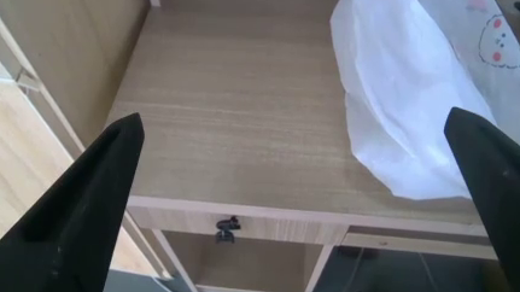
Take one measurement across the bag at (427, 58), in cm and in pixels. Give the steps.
Physical span ≈ 22.4 cm
Opposite edges: (341, 77), (516, 40)
Apparent span = √((516 − 341)² + (77 − 40)²) = 179 px
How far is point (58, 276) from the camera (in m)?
0.076
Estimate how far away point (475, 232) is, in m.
0.429
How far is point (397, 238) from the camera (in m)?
0.515
